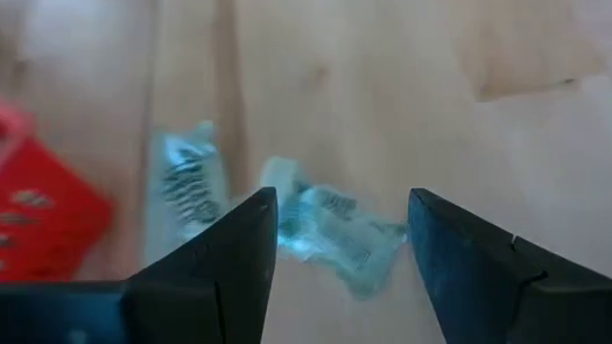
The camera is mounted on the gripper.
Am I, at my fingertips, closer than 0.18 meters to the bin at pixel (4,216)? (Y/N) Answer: Y
